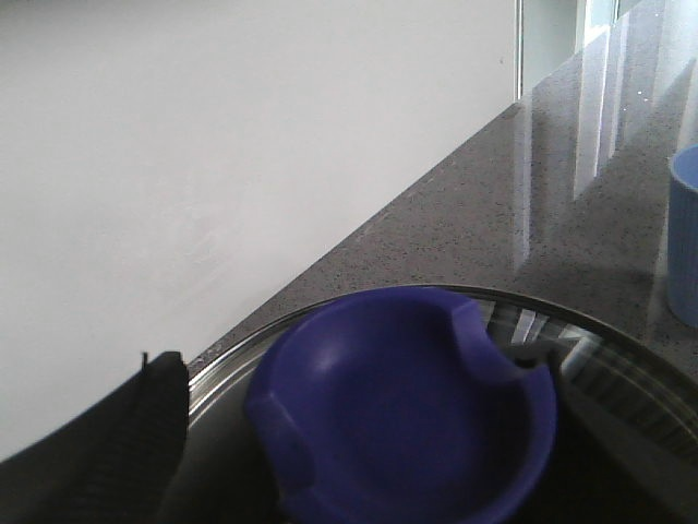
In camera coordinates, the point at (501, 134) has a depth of 63.3 cm.
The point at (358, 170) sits 50.1 cm from the camera.
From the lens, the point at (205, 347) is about 41.6 cm away.
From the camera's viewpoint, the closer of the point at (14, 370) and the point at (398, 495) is the point at (398, 495).
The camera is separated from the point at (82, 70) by 29.5 cm.
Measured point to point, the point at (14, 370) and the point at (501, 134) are 52.9 cm apart.
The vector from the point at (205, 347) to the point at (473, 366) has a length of 34.3 cm.
